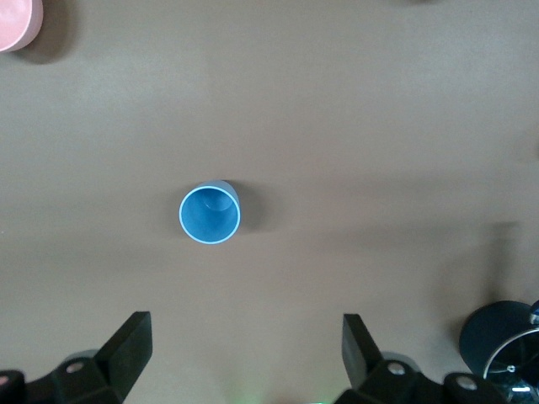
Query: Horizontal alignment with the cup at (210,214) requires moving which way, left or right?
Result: Left
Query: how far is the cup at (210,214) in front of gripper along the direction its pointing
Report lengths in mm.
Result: 357 mm
